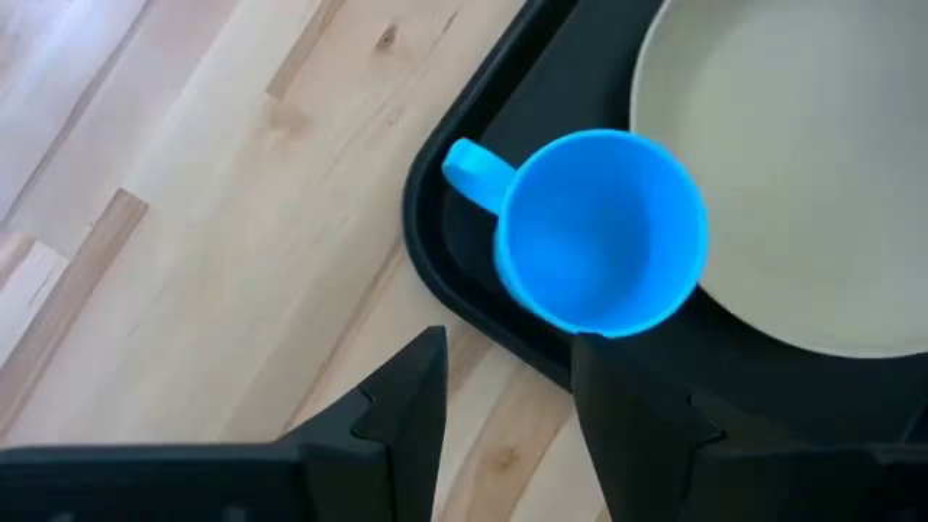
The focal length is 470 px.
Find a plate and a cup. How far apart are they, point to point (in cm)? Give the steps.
Plate: pixel (785, 160), depth ~ 29.9 cm
Cup: pixel (602, 248), depth ~ 28.2 cm
Offset across the image ~ 13.6 cm
Depth offset = 29.9 - 28.2 = 1.7 cm
Distance = sqrt(offset across the image**2 + depth offset**2) = sqrt(13.6**2 + 1.7**2) = 13.7 cm
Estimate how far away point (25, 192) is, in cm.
28.6
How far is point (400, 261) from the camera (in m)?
0.297
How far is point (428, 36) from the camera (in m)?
0.307
